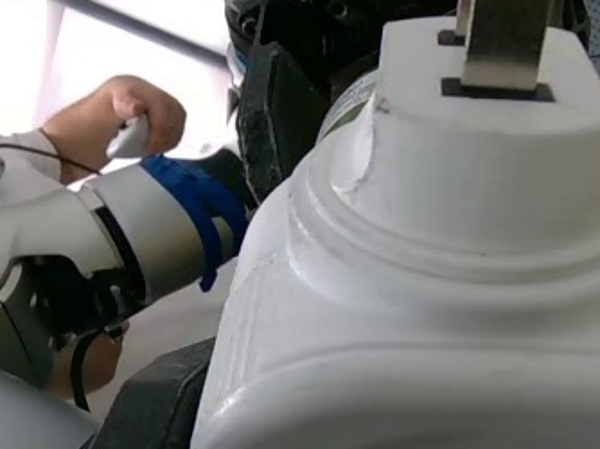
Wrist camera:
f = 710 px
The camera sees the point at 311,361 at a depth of 6.0 cm.
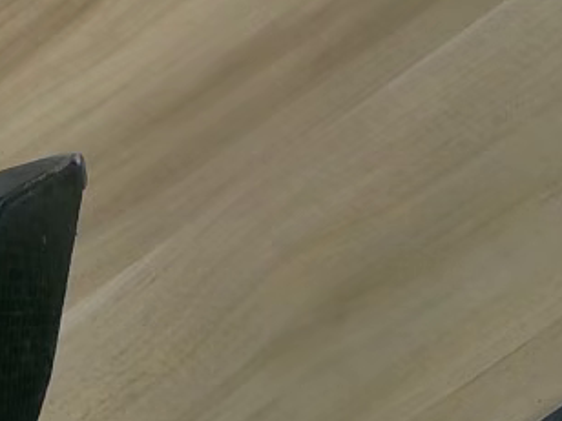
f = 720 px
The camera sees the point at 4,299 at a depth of 7.4 cm.
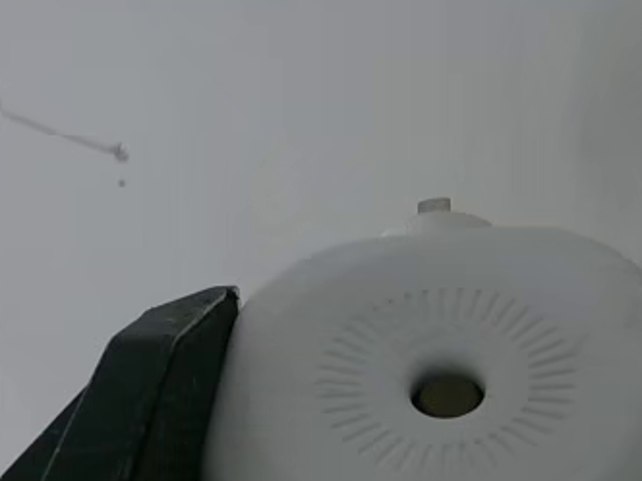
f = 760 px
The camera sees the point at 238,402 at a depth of 8.4 cm.
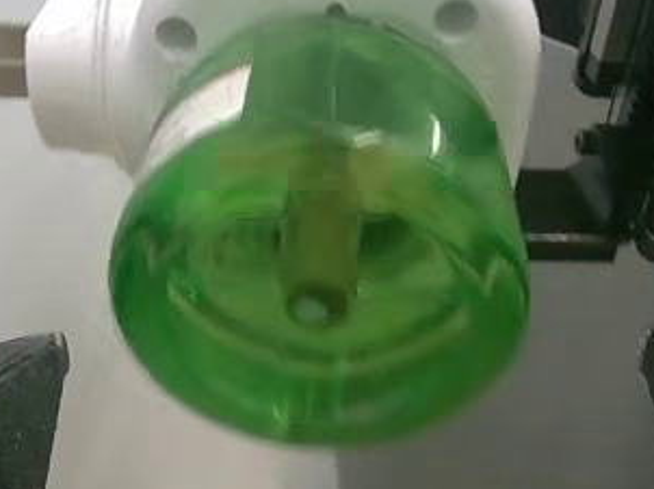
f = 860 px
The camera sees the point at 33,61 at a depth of 11.1 cm.
